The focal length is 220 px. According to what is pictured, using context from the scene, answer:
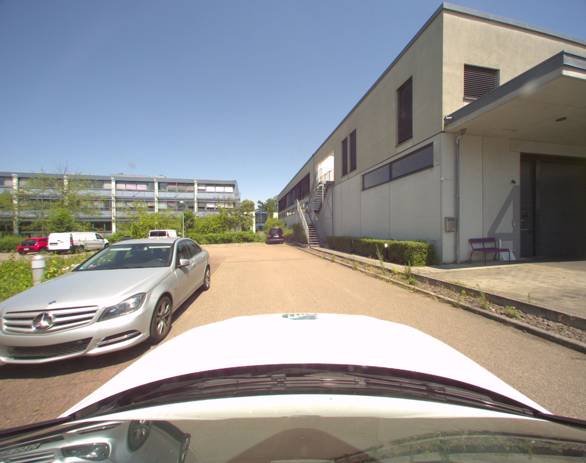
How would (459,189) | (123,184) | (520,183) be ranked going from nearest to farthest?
(459,189) → (520,183) → (123,184)

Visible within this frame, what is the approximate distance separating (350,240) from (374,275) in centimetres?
532

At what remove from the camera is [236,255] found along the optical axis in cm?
1465

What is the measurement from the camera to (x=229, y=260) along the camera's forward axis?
39.0ft

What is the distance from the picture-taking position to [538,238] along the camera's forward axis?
9.42m

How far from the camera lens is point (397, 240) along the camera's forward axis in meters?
10.2

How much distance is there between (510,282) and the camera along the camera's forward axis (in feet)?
17.2

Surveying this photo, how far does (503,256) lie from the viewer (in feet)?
27.5

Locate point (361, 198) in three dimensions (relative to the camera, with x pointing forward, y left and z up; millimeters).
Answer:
(13532, -3999, 1957)

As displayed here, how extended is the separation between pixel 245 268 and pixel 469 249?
28.5 feet

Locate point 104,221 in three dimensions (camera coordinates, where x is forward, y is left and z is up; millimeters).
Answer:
(34061, 29890, 1373)

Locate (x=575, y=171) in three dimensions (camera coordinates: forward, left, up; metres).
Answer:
(9.82, -12.48, 2.58)

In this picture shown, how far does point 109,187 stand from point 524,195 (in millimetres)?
46592

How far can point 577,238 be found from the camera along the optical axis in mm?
9835

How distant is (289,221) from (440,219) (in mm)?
31176

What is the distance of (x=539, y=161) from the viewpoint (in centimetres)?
937

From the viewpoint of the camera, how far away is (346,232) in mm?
15838

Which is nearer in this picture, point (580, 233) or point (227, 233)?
point (580, 233)

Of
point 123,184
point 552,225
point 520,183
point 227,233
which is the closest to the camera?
point 520,183

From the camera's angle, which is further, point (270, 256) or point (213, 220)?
point (213, 220)

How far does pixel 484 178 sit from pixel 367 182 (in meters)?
6.08

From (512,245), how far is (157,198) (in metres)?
41.2

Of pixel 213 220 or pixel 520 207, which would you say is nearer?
pixel 520 207
